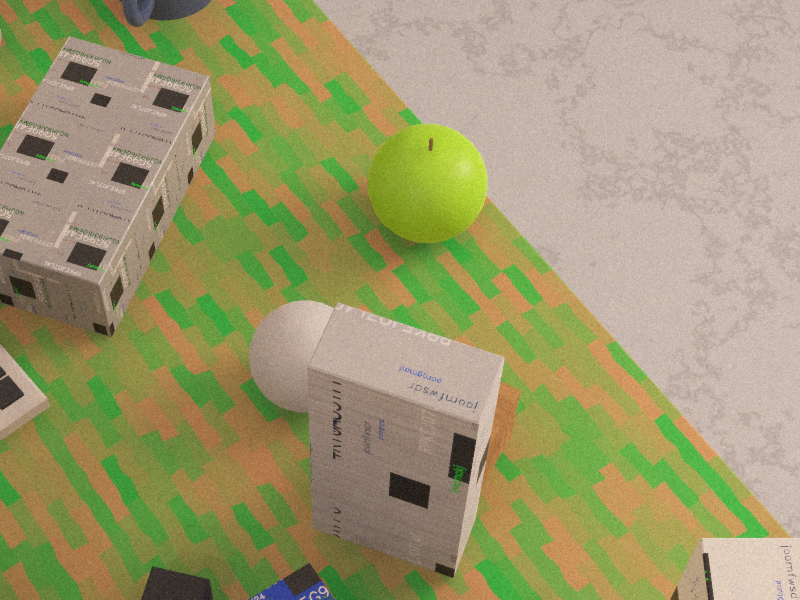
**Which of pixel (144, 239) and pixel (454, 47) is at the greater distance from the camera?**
Pixel (454, 47)

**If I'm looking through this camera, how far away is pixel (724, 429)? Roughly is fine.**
~1.83 m

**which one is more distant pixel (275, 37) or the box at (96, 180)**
Pixel (275, 37)

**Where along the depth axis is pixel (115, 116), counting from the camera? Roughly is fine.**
~0.98 m

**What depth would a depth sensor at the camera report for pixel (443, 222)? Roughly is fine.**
~0.97 m

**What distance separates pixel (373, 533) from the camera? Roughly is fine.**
~0.88 m

